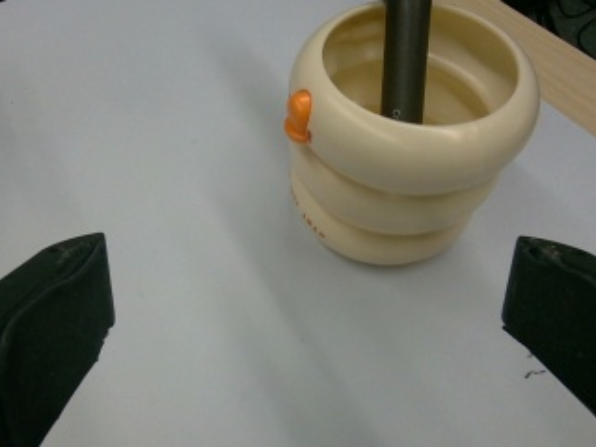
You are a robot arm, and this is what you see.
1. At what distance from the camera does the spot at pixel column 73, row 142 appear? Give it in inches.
10.7
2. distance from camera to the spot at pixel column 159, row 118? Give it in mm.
283
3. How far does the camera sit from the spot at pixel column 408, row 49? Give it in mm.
174
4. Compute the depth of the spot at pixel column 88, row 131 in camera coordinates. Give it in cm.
27.6
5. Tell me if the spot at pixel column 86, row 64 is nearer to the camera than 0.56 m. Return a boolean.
True
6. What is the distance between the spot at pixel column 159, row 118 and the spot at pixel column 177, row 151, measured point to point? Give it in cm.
3.6
